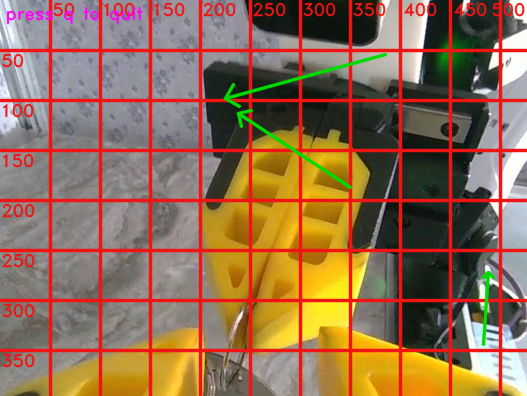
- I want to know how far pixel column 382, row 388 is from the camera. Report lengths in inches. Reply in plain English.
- 2.8 inches, roughly.
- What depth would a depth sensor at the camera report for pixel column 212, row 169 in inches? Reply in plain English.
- I'd say 27.8 inches.
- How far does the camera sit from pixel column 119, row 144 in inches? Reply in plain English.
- Maybe 30.3 inches.
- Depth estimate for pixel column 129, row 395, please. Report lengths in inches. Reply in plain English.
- Estimated at 2.8 inches.
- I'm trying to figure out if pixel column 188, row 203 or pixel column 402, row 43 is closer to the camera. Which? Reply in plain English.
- Pixel column 402, row 43 is closer.
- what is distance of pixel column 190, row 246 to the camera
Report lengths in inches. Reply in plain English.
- Its depth is about 21.4 inches.
